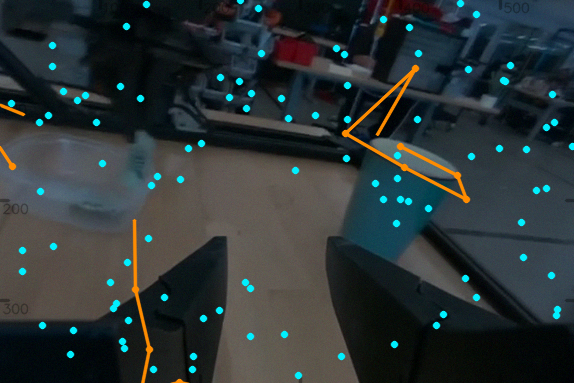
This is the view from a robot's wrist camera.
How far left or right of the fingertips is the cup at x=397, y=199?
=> 0.148 m to the right
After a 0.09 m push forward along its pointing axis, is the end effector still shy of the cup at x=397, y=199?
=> yep
